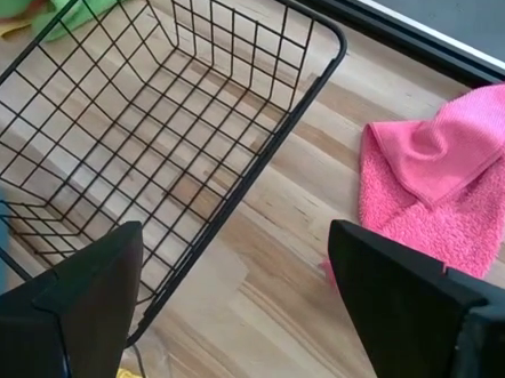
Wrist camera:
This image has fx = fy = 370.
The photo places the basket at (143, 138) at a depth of 41.1 cm.
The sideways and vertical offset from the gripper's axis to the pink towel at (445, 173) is 20.5 cm to the right and 6.0 cm down.
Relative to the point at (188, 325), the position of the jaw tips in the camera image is higher.
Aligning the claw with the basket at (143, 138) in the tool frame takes 7.9 cm to the left and 5.2 cm down.
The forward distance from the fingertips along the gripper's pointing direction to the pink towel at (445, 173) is 21.7 cm.
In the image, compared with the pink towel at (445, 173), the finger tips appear lower.
